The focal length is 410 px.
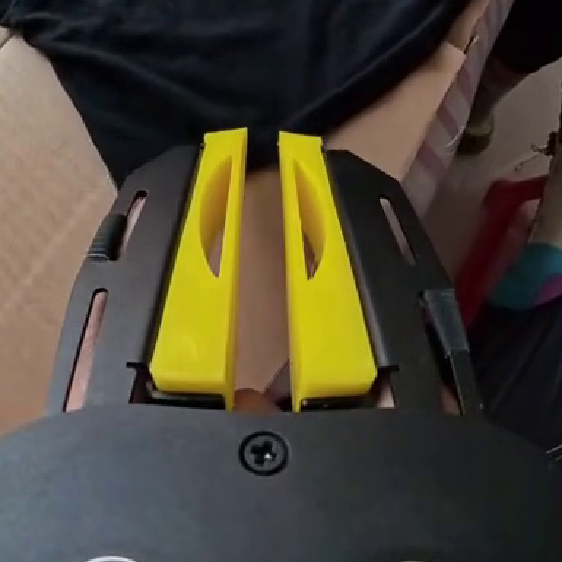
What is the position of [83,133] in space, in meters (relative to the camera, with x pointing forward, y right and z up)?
(0.263, -0.144, 0.099)

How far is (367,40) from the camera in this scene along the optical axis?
10.77 inches

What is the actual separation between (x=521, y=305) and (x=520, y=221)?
54.8 centimetres

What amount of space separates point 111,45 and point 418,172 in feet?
0.896

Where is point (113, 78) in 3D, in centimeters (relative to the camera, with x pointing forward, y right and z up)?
(26.0, -12.5, 14.3)

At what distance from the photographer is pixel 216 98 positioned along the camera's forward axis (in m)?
0.265

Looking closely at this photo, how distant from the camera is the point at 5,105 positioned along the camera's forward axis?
0.854 ft

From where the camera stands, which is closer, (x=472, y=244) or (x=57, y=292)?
(x=57, y=292)

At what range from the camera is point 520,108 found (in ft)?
3.694

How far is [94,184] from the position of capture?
0.262 m

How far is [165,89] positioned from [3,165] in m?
0.140

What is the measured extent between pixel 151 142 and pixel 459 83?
26.9 centimetres

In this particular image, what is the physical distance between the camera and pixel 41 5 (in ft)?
0.830

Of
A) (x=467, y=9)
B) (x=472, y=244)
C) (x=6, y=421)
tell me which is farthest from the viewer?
(x=472, y=244)

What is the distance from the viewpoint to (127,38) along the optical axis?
0.852 ft

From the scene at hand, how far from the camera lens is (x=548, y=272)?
579 millimetres

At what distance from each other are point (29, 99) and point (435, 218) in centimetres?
106.8

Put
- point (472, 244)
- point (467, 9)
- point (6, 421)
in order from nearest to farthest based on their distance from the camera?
1. point (6, 421)
2. point (467, 9)
3. point (472, 244)

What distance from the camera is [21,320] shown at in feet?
0.842

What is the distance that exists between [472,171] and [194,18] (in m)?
1.077

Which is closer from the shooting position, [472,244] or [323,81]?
[323,81]

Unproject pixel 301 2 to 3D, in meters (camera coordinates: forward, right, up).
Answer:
(0.272, 0.020, 0.216)
